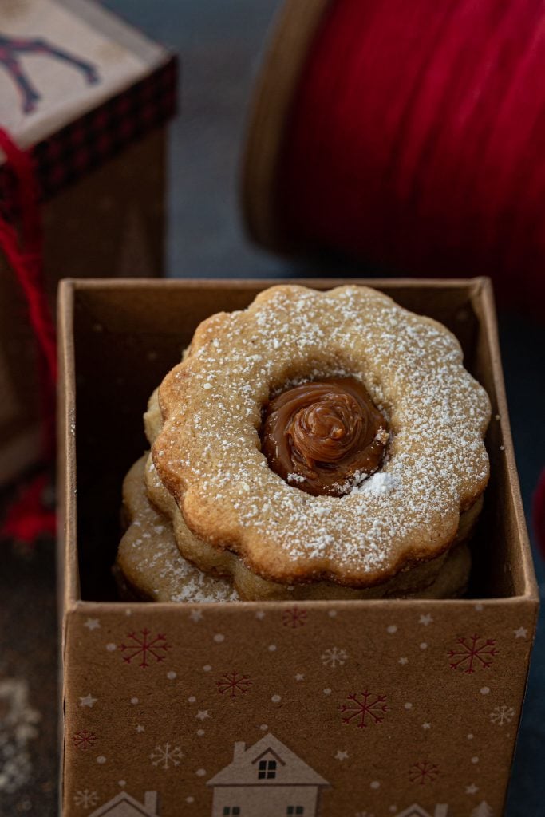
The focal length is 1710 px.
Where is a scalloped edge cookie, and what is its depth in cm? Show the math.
Location: (294, 515)
Edge pixels: (164, 417), (485, 454)
Apparent size = √((485 - 164)² + (454 - 417)²) = 323 px
Real size ≈ 5.7 cm
Depth = focal length · real size / apparent size = 1710 · 5.7 / 323 = 30.2 cm
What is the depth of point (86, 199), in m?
0.384
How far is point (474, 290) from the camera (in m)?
0.335
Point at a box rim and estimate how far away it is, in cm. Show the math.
Location: (316, 282)
Edge pixels: (61, 410), (509, 430)
Apparent size = √((509 - 61)² + (430 - 410)²) = 448 px
Real size ≈ 8.3 cm
Depth = focal length · real size / apparent size = 1710 · 8.3 / 448 = 31.7 cm
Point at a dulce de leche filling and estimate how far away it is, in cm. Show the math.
Location: (325, 435)
Edge pixels: (262, 440), (386, 432)
Apparent size = √((386 - 262)² + (440 - 432)²) = 124 px
Real size ≈ 2.2 cm
Depth = focal length · real size / apparent size = 1710 · 2.2 / 124 = 30.3 cm
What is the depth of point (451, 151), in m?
0.407
